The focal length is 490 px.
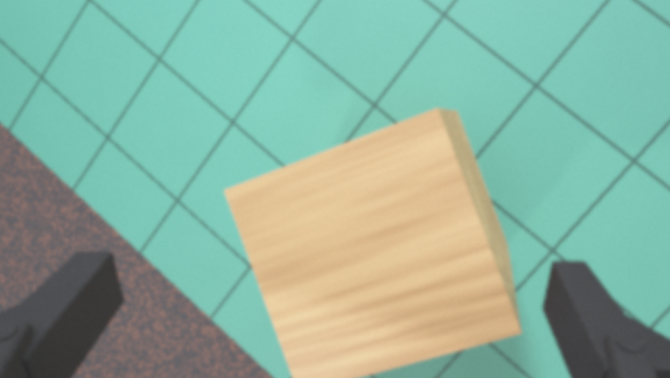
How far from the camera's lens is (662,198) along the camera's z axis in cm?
16.5

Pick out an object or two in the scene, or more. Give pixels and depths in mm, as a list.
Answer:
- block (378,252): 119 mm

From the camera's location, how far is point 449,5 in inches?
6.97

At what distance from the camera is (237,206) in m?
0.13

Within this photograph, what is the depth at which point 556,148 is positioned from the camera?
0.17 meters

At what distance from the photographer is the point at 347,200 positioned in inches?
4.69

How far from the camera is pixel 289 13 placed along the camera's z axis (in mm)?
197

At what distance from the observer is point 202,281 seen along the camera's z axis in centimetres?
22.8

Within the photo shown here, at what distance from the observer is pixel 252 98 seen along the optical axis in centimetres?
20.8
